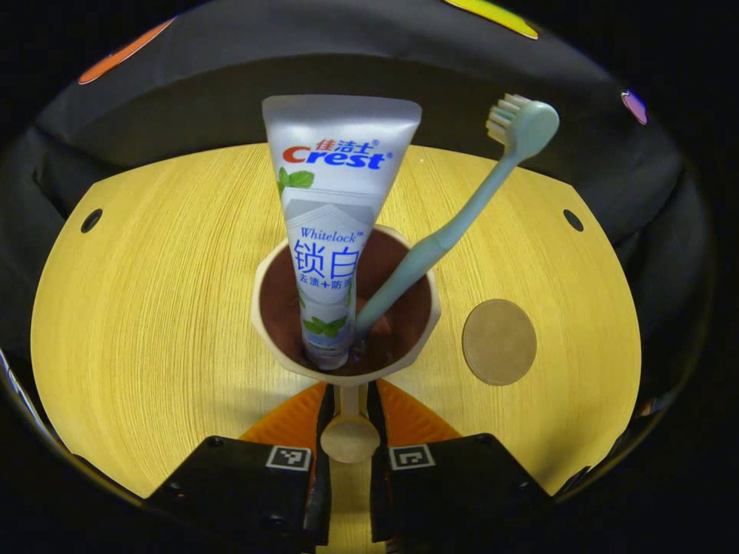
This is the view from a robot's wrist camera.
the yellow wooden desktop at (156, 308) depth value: 8.1 inches
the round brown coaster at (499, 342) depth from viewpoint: 9.5 inches
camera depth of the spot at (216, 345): 8.1 inches
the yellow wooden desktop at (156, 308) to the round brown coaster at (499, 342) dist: 15.7 inches
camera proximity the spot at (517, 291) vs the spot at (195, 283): the spot at (195, 283)
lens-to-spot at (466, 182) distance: 14.1 inches
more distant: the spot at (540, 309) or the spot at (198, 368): the spot at (540, 309)
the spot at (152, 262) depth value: 9.0 inches
